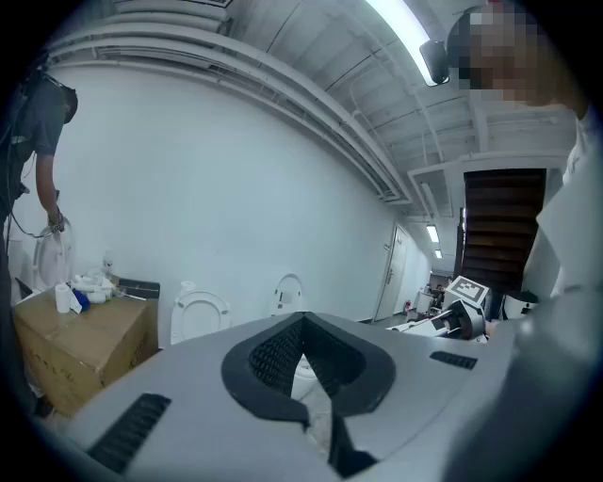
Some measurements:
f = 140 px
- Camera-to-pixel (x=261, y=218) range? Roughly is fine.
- Roughly 122 cm
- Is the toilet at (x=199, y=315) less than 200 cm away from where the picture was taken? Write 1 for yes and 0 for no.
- 1
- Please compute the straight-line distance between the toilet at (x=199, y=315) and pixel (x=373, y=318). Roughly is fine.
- Roughly 288 cm
